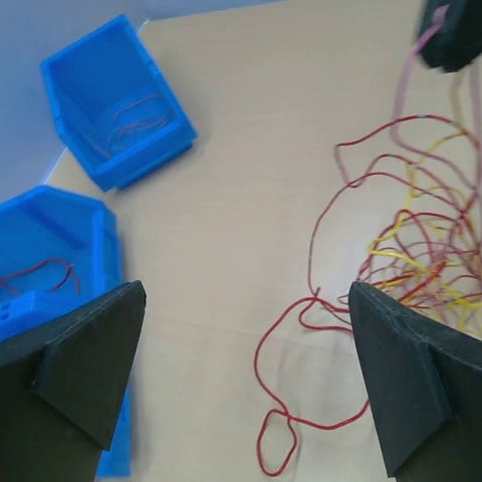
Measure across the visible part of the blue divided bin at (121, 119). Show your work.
Real size ≈ 14.9 cm
Opposite edges: (61, 138), (163, 77)
Apparent size = √((163 - 61)² + (138 - 77)²) = 119 px
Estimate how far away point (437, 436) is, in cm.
7.8
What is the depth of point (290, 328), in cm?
38.8
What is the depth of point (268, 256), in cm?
43.7
